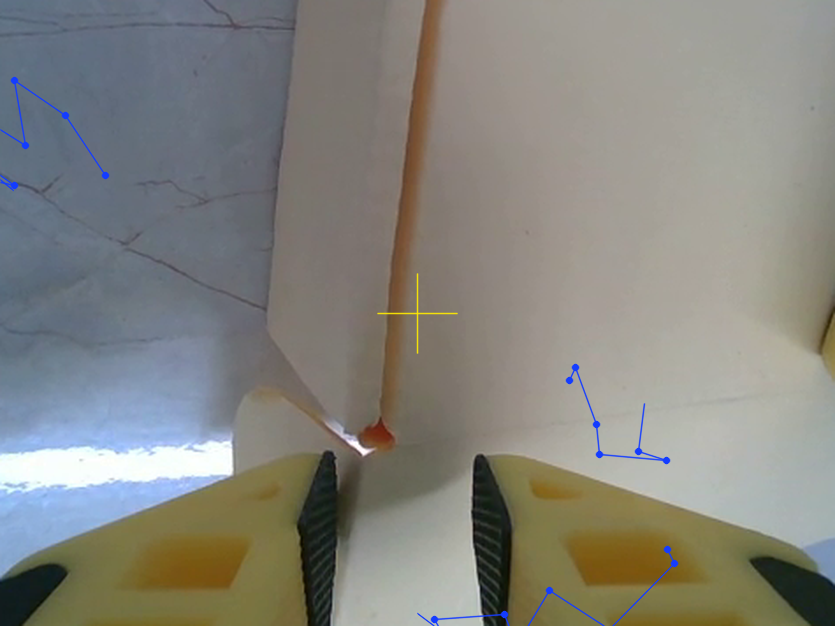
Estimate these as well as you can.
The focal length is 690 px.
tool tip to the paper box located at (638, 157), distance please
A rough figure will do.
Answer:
59 millimetres
